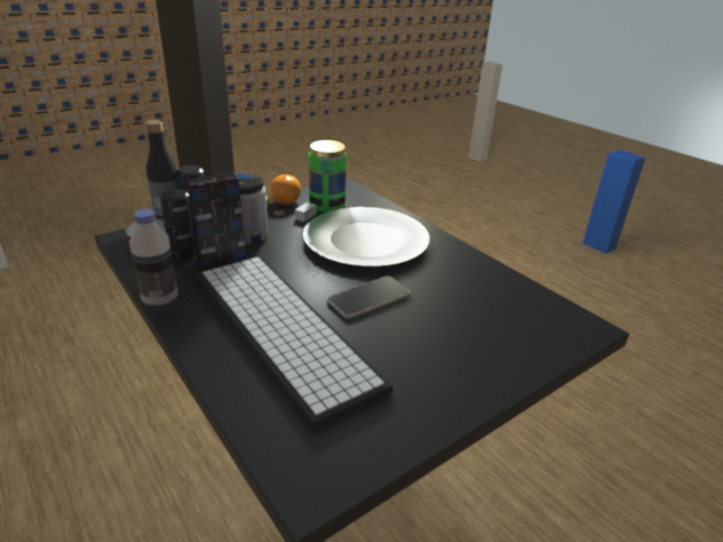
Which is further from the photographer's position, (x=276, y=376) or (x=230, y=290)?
(x=230, y=290)

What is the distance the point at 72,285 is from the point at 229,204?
73.84 inches

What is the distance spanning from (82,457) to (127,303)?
2.789 feet

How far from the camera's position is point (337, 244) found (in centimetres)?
113.0

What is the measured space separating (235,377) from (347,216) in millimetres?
555

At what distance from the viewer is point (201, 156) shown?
2.519 meters

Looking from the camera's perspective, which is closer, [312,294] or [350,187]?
[312,294]

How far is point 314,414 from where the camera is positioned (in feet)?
2.310

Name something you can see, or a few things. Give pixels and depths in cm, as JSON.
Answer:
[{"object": "bottle", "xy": [153, 260], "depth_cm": 88.0}, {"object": "phone", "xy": [368, 297], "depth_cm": 95.4}, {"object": "can", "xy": [178, 223], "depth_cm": 100.8}]

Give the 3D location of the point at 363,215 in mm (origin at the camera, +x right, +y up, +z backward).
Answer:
(5, 129, -1240)

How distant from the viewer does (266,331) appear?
2.770 feet

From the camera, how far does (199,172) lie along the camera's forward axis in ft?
3.624

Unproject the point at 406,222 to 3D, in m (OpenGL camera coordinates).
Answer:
(0.101, 0.110, -1.211)

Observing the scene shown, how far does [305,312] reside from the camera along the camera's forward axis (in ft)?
2.946

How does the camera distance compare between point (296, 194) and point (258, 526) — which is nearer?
point (296, 194)

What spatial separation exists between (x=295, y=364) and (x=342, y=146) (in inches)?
24.07

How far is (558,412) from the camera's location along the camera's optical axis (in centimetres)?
192.1

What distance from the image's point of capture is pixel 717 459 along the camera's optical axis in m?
1.767
